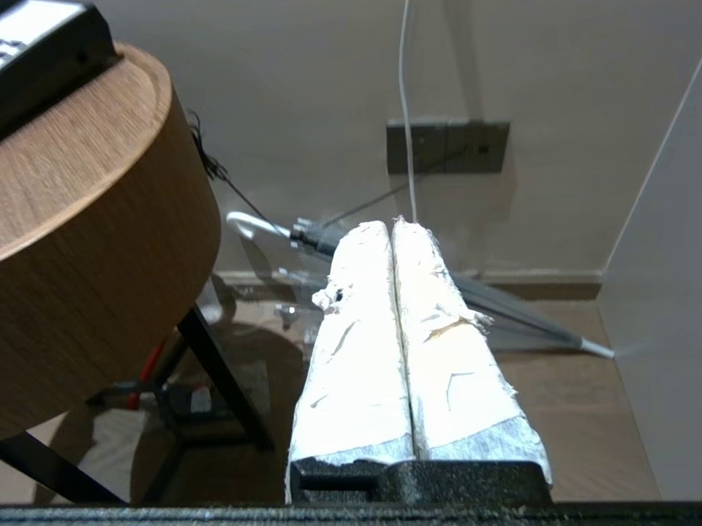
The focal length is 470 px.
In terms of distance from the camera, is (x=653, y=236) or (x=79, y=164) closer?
(x=79, y=164)

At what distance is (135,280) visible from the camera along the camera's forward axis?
0.370 meters

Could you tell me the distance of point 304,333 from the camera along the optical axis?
3.100ft

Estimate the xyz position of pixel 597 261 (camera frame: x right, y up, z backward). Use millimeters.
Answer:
(456, 3, -873)

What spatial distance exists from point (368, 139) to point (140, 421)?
24.80 inches

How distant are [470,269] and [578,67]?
1.364 ft

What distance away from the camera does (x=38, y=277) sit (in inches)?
11.88

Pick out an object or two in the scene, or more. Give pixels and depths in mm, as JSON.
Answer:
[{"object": "folded umbrella", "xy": [508, 307], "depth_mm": 841}]

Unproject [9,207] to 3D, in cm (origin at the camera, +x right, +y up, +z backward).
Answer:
(-24.1, 3.9, -32.6)

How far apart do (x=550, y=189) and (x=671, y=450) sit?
1.387 ft

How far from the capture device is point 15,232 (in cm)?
30.7

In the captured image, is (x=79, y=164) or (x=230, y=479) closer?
(x=79, y=164)

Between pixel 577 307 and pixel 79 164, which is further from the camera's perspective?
pixel 577 307

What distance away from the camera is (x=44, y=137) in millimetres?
385

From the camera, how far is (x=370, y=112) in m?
0.672

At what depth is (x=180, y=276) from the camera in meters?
0.420

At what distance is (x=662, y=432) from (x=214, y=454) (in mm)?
704

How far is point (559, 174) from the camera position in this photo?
28.81 inches
